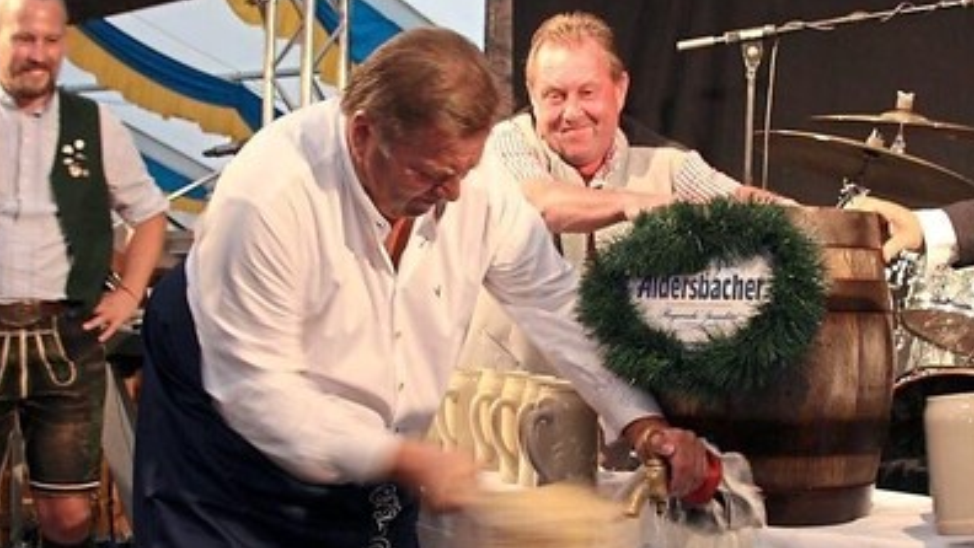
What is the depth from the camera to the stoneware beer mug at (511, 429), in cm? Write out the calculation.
Edge pixels: (516, 372), (513, 483)
Physical size parallel to the image plane ≈ 18.3 cm
Size in the image = √((516 - 513)² + (483 - 372)²) = 111 px
Focal length ≈ 1560 px
Distance from the camera = focal length · physical size / size in the image = 1560 · 18.3 / 111 = 257.2 cm
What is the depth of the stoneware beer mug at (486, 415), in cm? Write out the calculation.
Edge pixels: (487, 369), (485, 470)
Physical size parallel to the image plane ≈ 17.0 cm
Size in the image = √((487 - 485)² + (470 - 369)²) = 101 px
Distance from the camera = focal length · physical size / size in the image = 1560 · 17.0 / 101 = 262.6 cm
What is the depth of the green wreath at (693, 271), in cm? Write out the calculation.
Edge pixels: (578, 302), (826, 302)
Physical size parallel to the image plane ≈ 34.2 cm
Size in the image = 826 - 578 = 248 px
Distance from the camera = focal length · physical size / size in the image = 1560 · 34.2 / 248 = 215.1 cm
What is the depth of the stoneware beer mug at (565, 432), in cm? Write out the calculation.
Edge pixels: (552, 380), (552, 483)
Physical size parallel to the image plane ≈ 15.9 cm
Size in the image = 483 - 380 = 103 px
Distance from the camera = focal length · physical size / size in the image = 1560 · 15.9 / 103 = 240.8 cm
